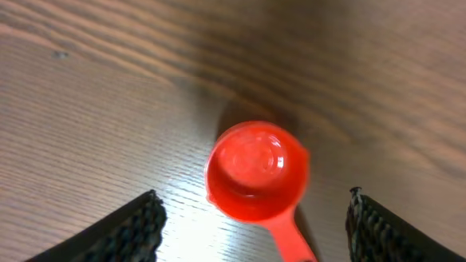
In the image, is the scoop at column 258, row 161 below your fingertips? No.
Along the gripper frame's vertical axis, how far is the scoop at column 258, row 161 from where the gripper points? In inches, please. Down 1.3 in.
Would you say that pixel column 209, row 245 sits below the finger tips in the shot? Yes.
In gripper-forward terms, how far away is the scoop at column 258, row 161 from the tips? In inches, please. 3.1 in.
